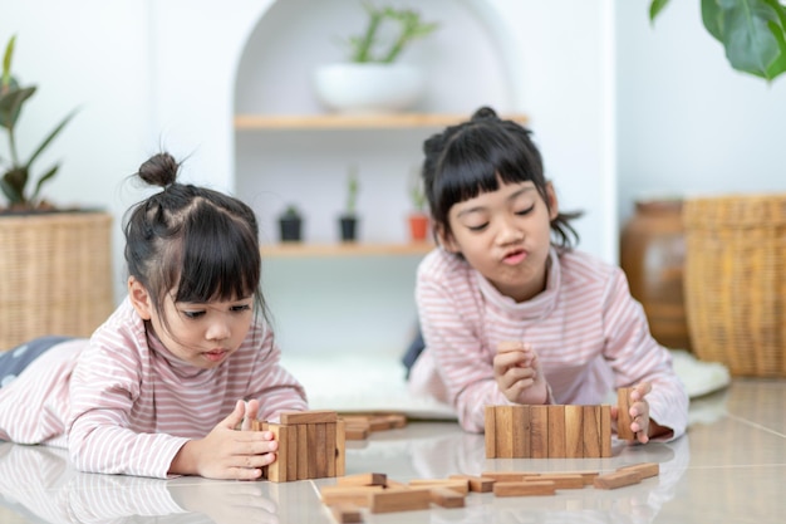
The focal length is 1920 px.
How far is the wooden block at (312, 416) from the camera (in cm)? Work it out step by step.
Edges: (279, 418), (337, 416)
True span ≈ 7.7 cm
Span in the image = √((337 − 279)² + (418 − 416)²) = 58 px
Depth = focal length × true span ÷ span in the image = 1920 × 7.7 ÷ 58 = 254.9 cm
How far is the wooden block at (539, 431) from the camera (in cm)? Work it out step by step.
Edges: (539, 405), (539, 458)
True span ≈ 7.5 cm
Span in the image = 458 − 405 = 53 px
Depth = focal length × true span ÷ span in the image = 1920 × 7.5 ÷ 53 = 271.7 cm
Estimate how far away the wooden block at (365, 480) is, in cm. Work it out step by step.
Edges: (336, 479), (387, 479)
True span ≈ 6.5 cm
Span in the image = 387 − 336 = 51 px
Depth = focal length × true span ÷ span in the image = 1920 × 6.5 ÷ 51 = 244.7 cm
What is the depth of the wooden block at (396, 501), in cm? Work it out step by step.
Edges: (369, 502), (430, 498)
True span ≈ 7.6 cm
Span in the image = √((430 − 369)² + (502 − 498)²) = 61 px
Depth = focal length × true span ÷ span in the image = 1920 × 7.6 ÷ 61 = 239.2 cm
